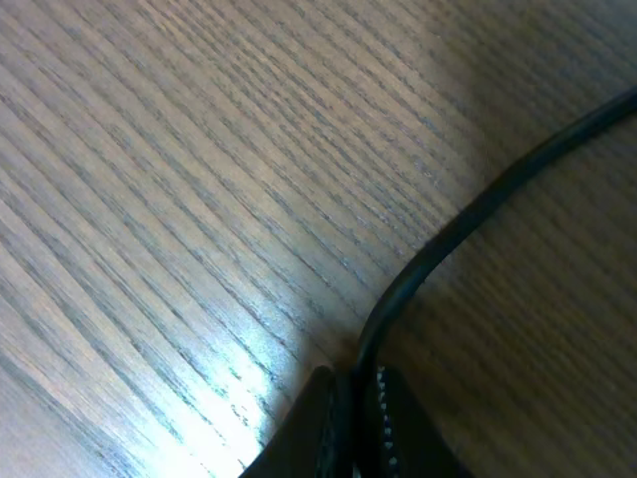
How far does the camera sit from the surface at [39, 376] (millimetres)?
Roughly 111 millimetres from the viewpoint.

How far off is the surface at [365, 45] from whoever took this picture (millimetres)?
I'd say 102 millimetres.

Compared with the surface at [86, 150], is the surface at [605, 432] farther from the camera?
No

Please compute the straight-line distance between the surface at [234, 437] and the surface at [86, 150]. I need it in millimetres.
About 78 millimetres, straight-line.

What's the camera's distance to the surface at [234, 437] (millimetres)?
Around 102 millimetres.

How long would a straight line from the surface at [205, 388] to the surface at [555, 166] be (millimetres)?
About 96 millimetres.

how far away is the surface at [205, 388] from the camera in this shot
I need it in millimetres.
The depth is 104 millimetres.

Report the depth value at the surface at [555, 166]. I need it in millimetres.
That's 93 millimetres.

